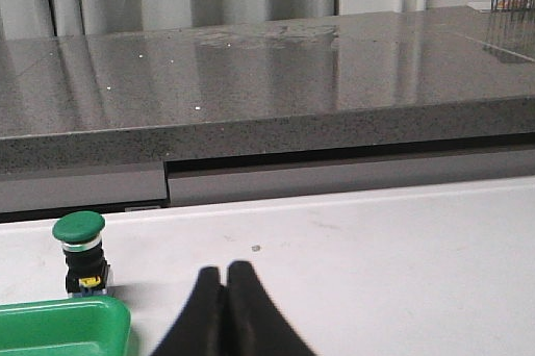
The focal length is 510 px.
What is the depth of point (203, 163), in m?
0.559
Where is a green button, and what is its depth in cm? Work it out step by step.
Position in the image: (80, 253)
Edge pixels: (77, 213), (85, 294)
Size in the image = √((85 − 77)² + (294 − 213)²) = 81 px
Physical size ≈ 6.3 cm
Distance = focal length × physical size ÷ size in the image = 510 × 6.3 ÷ 81 = 39.7 cm
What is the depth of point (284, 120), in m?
0.520
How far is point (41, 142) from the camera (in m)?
0.514
